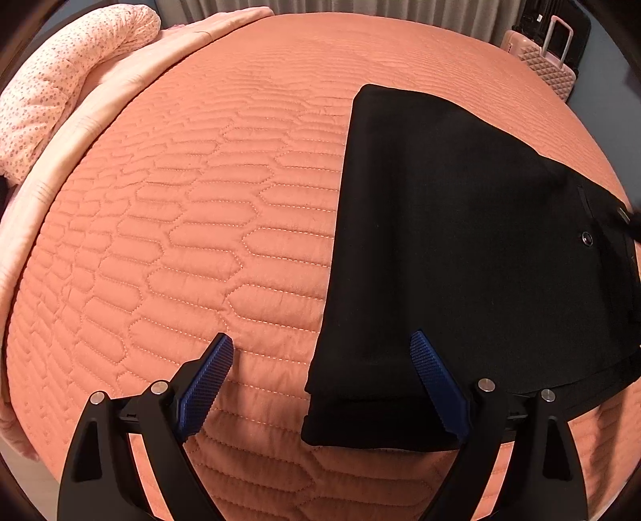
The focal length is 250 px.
From the lens, the spot at pixel x=518, y=368 is about 10.5 cm away.
The actual distance between the spot at pixel x=326, y=399 and the spot at pixel x=518, y=368 is close to 11.5 cm.
The distance from the camera to the spot at pixel x=187, y=277 is 15.0 cm.
Looking through the camera, the spot at pixel x=326, y=399 is about 11.2 cm away.
The spot at pixel x=424, y=352 has a depth from the camera of 10.4 cm.
Comparing the spot at pixel x=397, y=423 and the spot at pixel x=363, y=218, the smaller distance from the camera belongs to the spot at pixel x=397, y=423.
The spot at pixel x=317, y=446 lies at roughly 10.8 cm from the camera.
